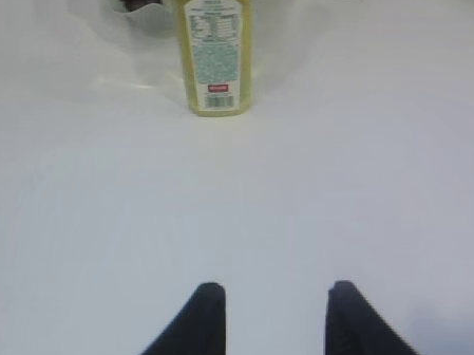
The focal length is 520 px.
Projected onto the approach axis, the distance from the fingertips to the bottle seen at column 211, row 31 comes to 32.9 cm.
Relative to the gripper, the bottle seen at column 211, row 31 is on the left.
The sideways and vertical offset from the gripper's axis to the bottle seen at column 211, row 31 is 4.8 cm left and 3.5 cm up.
